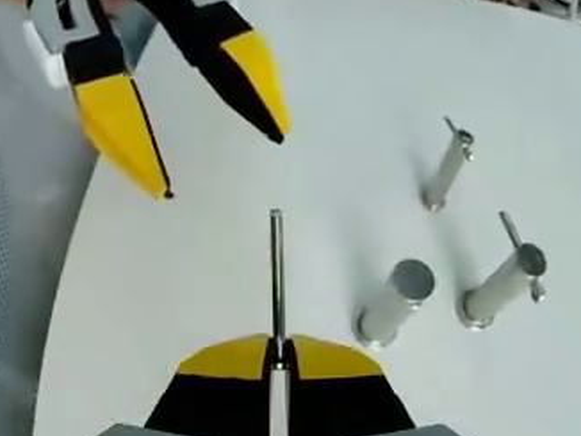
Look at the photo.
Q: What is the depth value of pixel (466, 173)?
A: Approx. 0.270 m
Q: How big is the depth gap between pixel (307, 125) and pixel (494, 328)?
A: Approx. 0.091 m
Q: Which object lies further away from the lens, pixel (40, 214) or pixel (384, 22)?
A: Pixel (384, 22)
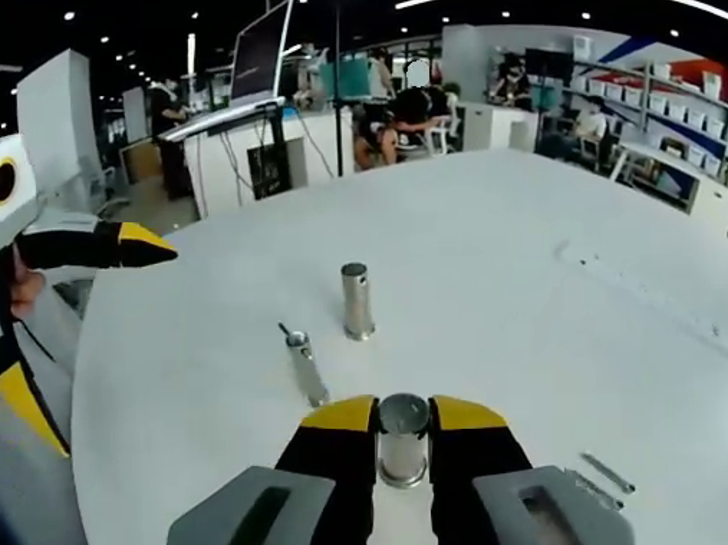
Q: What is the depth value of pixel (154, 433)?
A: Approx. 0.166 m
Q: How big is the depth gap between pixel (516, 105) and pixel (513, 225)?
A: Approx. 3.005 m
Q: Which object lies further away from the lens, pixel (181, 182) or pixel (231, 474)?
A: Pixel (181, 182)
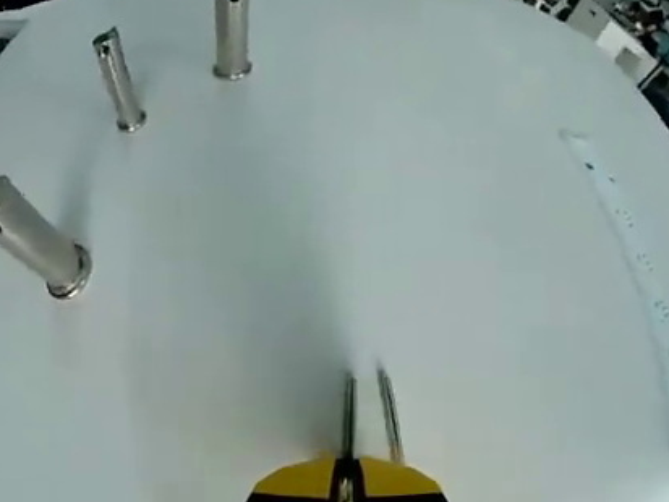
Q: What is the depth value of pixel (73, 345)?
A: Approx. 0.111 m
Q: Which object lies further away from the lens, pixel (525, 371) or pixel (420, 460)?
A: Pixel (525, 371)
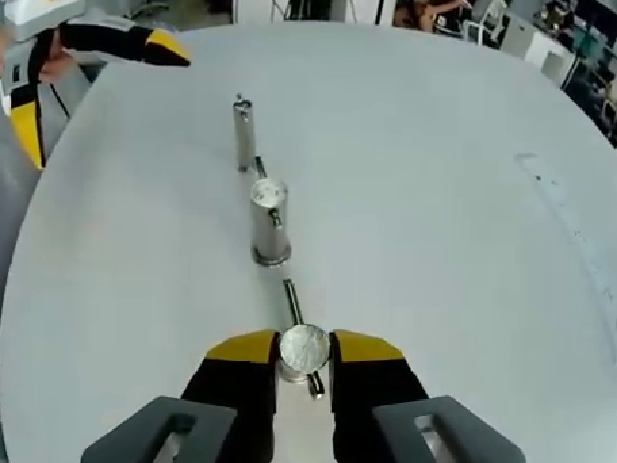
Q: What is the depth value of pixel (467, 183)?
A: Approx. 0.252 m
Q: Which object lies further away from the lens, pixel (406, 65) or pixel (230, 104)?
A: Pixel (406, 65)
